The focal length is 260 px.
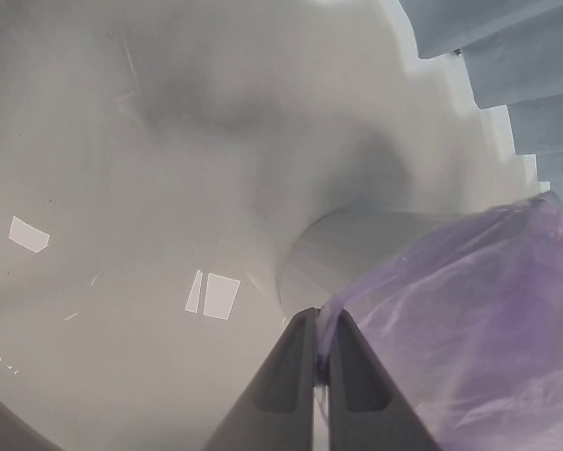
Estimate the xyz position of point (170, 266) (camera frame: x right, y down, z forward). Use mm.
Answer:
(-116, 45, 266)

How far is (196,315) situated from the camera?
27.8cm

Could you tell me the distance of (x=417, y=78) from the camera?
0.339 meters

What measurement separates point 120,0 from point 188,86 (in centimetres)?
13.8

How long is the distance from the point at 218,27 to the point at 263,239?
0.834ft

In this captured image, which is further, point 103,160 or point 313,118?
point 313,118

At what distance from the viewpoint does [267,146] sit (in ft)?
0.929

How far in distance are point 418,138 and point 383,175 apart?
0.097 metres

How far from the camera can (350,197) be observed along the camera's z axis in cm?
32.7

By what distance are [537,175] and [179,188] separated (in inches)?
34.69

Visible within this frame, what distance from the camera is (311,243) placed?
11.38 inches

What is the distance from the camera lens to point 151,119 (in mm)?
238

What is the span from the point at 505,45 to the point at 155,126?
52.4 cm

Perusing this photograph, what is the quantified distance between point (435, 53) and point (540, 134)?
340 mm

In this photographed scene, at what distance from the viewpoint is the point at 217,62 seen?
0.248 metres

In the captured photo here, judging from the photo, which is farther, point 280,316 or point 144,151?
point 280,316

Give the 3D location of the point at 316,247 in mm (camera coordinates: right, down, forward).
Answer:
(38, 25, 278)

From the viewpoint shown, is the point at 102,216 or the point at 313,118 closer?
the point at 102,216

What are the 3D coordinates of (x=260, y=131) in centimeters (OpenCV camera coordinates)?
(-2.5, -10.5, 27.8)

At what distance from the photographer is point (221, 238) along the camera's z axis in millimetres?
281

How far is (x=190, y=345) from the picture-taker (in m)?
0.278
